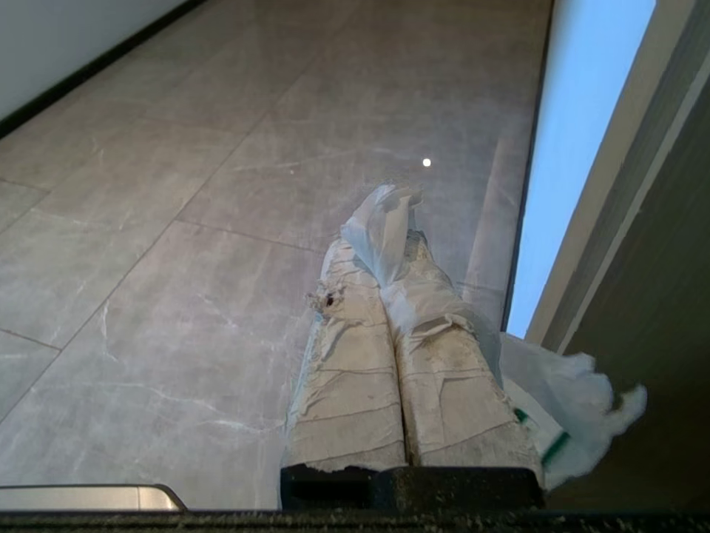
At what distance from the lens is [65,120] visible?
1.602 m

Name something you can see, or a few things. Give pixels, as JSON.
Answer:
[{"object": "thin white translucent trash bag", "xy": [559, 400]}]

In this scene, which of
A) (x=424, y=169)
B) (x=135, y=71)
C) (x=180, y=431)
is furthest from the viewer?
(x=135, y=71)

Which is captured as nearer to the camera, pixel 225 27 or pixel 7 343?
pixel 7 343

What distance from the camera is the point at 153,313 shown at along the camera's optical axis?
102.5cm

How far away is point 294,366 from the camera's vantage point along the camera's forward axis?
36.93 inches

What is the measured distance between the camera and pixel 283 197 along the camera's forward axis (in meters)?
1.292

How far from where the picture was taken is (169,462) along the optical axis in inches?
31.74

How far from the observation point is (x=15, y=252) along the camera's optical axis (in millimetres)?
1166

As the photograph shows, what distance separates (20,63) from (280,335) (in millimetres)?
1396

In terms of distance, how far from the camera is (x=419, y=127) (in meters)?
1.515

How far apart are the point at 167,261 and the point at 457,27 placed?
1624 millimetres

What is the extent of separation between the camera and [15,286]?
42.81 inches

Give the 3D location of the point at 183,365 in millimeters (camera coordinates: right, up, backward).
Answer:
(-345, -197, -936)

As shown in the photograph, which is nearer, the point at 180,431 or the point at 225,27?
the point at 180,431

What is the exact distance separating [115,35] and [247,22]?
22.48 inches

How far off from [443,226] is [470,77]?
31.88 inches

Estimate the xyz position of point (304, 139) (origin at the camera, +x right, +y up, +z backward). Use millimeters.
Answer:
(-161, 393, -1477)
